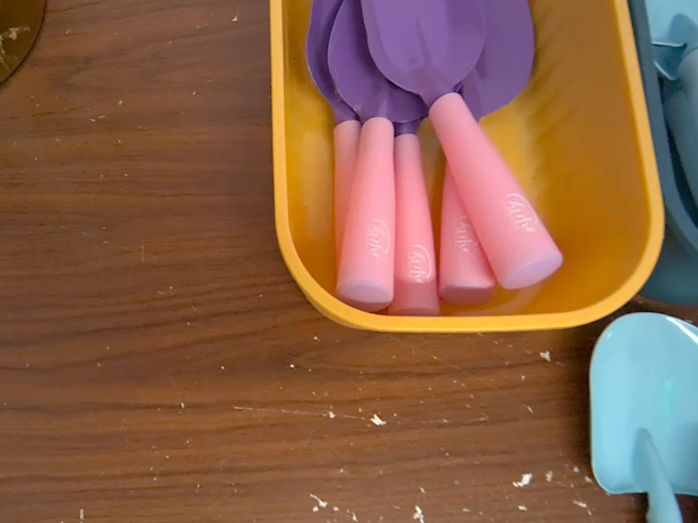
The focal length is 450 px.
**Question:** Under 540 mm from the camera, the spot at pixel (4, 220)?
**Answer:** Yes

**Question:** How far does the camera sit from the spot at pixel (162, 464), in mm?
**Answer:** About 220 mm

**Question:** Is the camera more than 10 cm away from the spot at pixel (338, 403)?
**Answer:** Yes

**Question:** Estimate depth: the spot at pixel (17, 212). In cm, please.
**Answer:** About 24 cm

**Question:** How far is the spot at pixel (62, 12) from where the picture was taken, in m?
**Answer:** About 0.28 m

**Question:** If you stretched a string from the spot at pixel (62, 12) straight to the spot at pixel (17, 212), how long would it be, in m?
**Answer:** About 0.14 m

